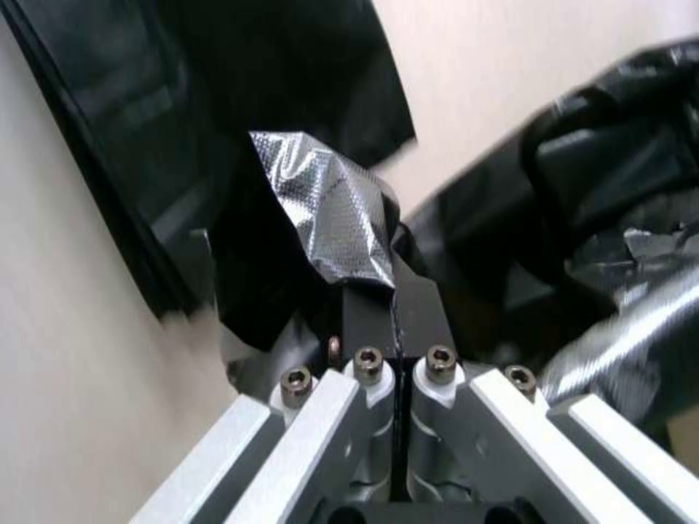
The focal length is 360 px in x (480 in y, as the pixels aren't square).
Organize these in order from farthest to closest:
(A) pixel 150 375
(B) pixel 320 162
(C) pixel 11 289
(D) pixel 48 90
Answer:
(A) pixel 150 375 → (C) pixel 11 289 → (D) pixel 48 90 → (B) pixel 320 162

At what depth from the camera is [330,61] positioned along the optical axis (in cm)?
36.2

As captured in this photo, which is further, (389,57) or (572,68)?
(572,68)

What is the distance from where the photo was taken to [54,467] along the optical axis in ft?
1.187

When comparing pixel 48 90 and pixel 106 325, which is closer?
pixel 48 90

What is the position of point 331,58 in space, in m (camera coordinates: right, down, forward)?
(-0.020, -0.157, 0.362)

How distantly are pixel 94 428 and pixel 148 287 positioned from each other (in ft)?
0.495

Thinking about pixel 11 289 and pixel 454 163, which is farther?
pixel 454 163

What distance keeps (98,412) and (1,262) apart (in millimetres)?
140

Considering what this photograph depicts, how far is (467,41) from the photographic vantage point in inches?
21.30

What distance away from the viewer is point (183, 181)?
0.326 m

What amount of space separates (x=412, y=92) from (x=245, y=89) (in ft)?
0.837

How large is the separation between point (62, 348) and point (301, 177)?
351mm

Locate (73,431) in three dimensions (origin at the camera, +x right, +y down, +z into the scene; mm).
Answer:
(-287, 129, 364)

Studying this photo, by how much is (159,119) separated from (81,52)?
0.061 m

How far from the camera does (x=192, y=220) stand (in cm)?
33.6

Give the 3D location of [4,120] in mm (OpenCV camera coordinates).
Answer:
(-299, -93, 304)

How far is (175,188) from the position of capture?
1.057 feet

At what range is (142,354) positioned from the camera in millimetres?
386

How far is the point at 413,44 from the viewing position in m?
0.495

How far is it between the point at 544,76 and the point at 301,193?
663 millimetres

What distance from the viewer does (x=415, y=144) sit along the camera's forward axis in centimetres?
52.5

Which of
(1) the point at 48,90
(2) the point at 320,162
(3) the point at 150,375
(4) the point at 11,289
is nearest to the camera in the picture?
(2) the point at 320,162
